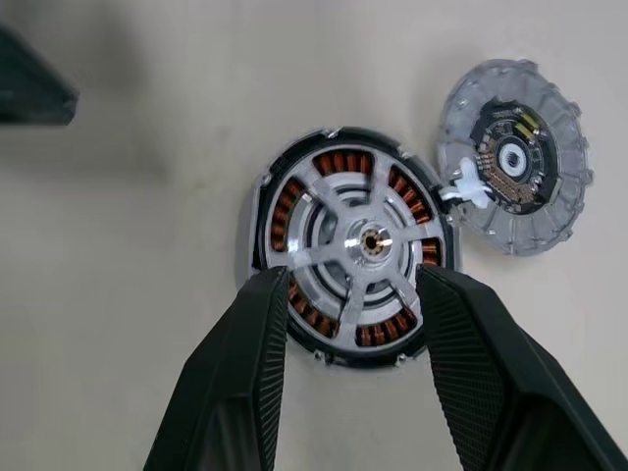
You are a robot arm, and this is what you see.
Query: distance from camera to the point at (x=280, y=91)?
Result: Depth: 176 mm.
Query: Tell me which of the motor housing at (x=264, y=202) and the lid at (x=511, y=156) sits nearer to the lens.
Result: The motor housing is closest.
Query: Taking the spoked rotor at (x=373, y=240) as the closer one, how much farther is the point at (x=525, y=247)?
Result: Roughly 28 mm farther from the camera.
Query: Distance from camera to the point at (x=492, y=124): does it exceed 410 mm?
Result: no
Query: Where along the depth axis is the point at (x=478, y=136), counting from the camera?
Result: Its depth is about 178 mm.
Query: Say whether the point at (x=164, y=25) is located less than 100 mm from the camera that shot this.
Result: no
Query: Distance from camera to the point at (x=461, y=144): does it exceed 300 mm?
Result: no
